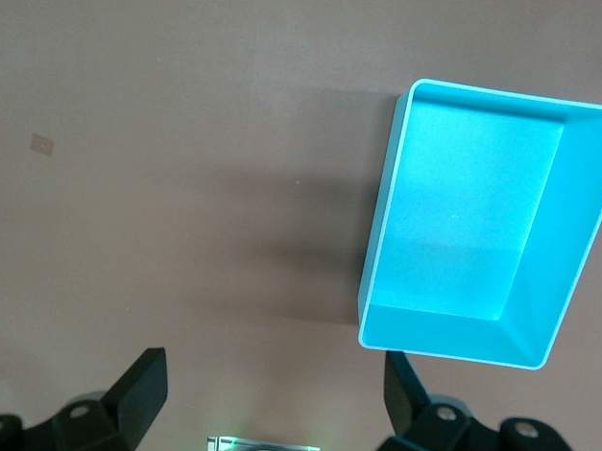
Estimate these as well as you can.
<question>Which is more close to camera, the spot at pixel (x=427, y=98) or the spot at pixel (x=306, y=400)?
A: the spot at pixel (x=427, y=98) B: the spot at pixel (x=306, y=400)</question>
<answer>A</answer>
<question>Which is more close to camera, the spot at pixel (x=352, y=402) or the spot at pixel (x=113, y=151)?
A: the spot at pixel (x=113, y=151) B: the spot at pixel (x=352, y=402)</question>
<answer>A</answer>
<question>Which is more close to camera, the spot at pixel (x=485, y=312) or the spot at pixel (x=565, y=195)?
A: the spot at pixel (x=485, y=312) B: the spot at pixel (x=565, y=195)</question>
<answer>B</answer>
